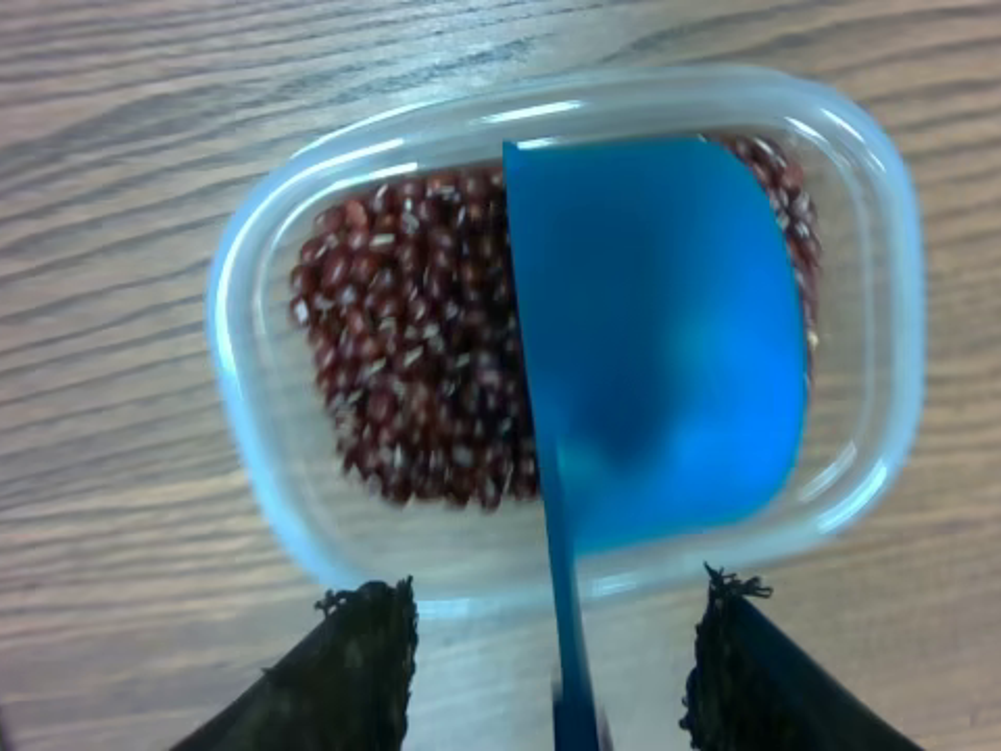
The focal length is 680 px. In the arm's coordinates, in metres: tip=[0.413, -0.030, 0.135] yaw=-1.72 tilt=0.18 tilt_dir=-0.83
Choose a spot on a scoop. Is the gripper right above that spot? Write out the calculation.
Scoop: at (655, 284)
Going straight down, the gripper lands at: (527, 416)
Gap right in the picture ≈ 0.023 m
Gap up in the picture ≈ 0.040 m
Picture right, in the arm's axes = (cos(yaw), sin(yaw)) = (cos(-1.72), sin(-1.72)) = (-0.149, -0.989)
Picture up, in the arm's axes = (-sin(yaw), cos(yaw)) = (0.989, -0.149)
Move = gap right · picture right + gap up · picture up = 0.023 · (-0.149, -0.989) + 0.040 · (0.989, -0.149) = (0.036, -0.029) m
Goal = tip + move = (0.413, -0.030) + (0.036, -0.029) = (0.449, -0.059) m
Distance to move = √(0.036² + (-0.029)²) = 0.046 m
Lined up (within 0.02 m)? 0.046 ≥ 0.02, so no
